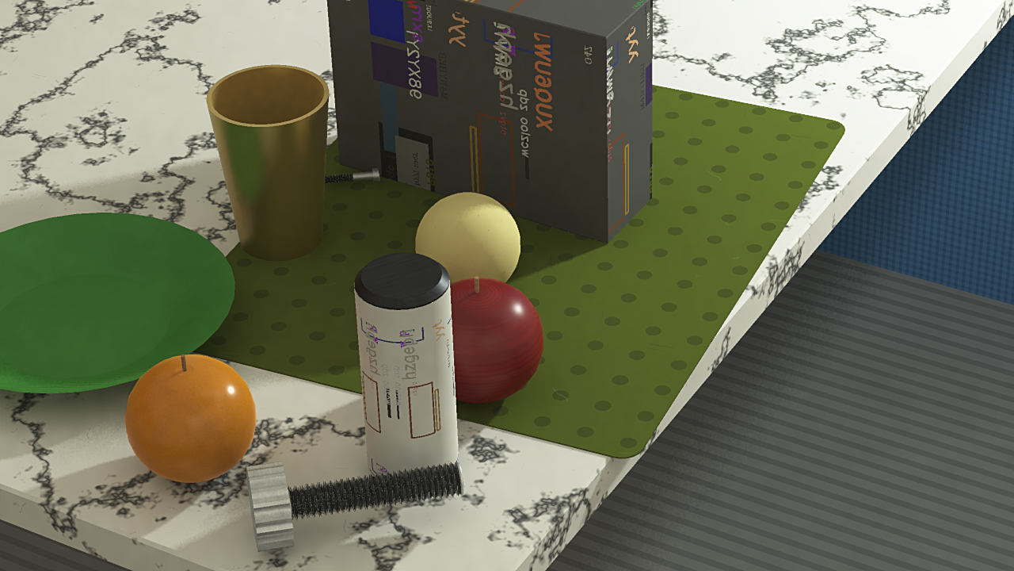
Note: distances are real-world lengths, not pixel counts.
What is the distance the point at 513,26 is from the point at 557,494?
32.4 centimetres

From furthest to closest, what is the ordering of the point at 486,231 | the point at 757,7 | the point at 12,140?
the point at 757,7 > the point at 12,140 > the point at 486,231

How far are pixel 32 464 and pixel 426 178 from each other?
36.4 cm

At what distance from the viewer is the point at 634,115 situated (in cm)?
165.3

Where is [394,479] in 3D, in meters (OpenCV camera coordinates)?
(-0.063, 0.109, 1.430)

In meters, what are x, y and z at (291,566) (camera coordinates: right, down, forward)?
(-0.120, 0.156, 1.418)

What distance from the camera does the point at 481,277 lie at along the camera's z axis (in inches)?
60.15

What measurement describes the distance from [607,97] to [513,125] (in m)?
0.080

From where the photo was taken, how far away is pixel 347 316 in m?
1.612

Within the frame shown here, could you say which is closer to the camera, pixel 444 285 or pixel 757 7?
pixel 444 285

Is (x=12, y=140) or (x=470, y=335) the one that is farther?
(x=12, y=140)

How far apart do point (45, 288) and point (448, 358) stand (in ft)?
1.112

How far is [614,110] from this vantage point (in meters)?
1.623

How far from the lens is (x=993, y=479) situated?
2.731m

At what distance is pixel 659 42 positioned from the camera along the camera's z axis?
6.210 ft

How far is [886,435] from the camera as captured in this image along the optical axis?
9.180 feet

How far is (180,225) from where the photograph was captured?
1.660 m
